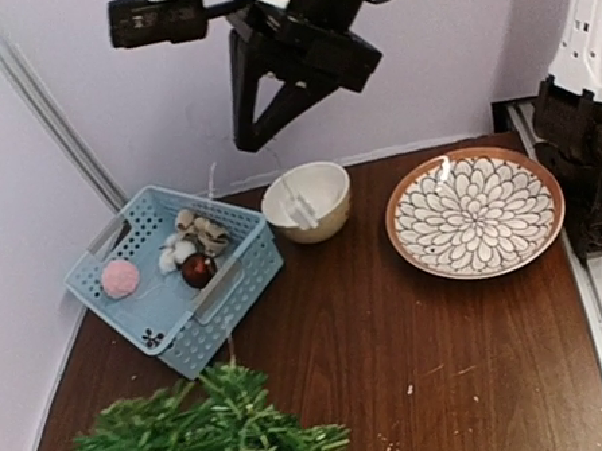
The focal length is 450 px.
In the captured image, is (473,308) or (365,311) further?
(365,311)

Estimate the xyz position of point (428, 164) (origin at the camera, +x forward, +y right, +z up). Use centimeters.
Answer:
(56.0, 16.2, 7.8)

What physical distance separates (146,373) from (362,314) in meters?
0.293

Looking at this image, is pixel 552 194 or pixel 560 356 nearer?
pixel 560 356

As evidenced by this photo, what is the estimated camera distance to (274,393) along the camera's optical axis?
17.94 inches

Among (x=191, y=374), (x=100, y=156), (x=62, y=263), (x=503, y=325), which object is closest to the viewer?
(x=503, y=325)

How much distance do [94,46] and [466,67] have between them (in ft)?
1.879

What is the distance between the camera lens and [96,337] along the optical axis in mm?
635

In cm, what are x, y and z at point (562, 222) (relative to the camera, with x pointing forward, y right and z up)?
(41.9, 27.1, 0.6)

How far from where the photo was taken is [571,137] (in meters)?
0.381

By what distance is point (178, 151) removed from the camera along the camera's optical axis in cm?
77.8

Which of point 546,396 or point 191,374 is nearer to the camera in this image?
point 546,396

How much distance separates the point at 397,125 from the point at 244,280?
1.174 feet

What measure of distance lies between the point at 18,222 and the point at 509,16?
0.799 meters

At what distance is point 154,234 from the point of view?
726 millimetres

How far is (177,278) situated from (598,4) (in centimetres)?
62.1

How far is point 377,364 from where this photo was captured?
43.6cm

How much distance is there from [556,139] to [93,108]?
0.706 meters

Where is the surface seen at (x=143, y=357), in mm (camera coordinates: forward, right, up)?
(567, -213, -175)

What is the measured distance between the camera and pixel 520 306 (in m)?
0.415

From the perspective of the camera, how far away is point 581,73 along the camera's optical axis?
35.7 cm

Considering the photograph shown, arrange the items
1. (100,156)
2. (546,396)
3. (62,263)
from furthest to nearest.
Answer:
(100,156), (62,263), (546,396)

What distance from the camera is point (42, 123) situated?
71.1 cm
